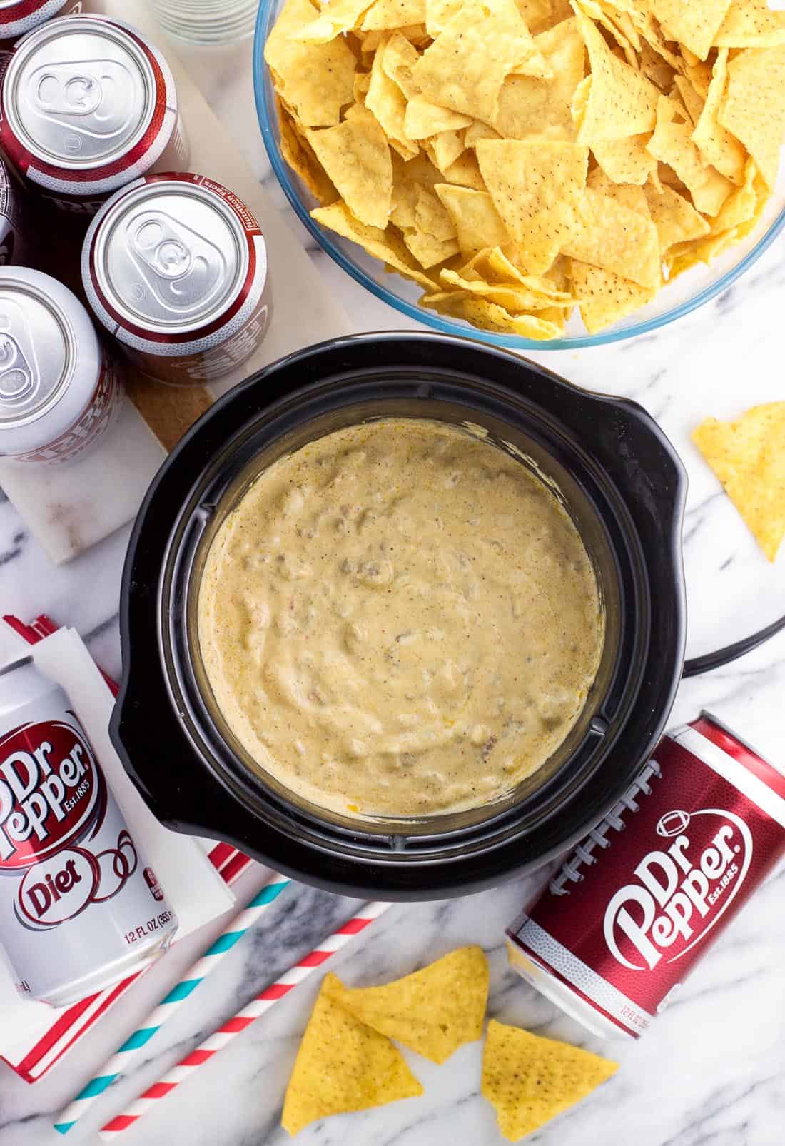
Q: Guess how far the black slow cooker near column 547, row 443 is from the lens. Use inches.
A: around 21.4 inches
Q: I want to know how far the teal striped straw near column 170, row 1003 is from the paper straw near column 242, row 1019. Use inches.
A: around 1.2 inches
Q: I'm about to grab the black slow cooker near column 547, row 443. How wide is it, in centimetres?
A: around 22.4 centimetres
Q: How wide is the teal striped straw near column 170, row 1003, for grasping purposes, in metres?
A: around 0.007 metres
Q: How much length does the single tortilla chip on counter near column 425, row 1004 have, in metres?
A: around 0.065 metres
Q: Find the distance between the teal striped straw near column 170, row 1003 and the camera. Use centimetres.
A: around 63.6 centimetres
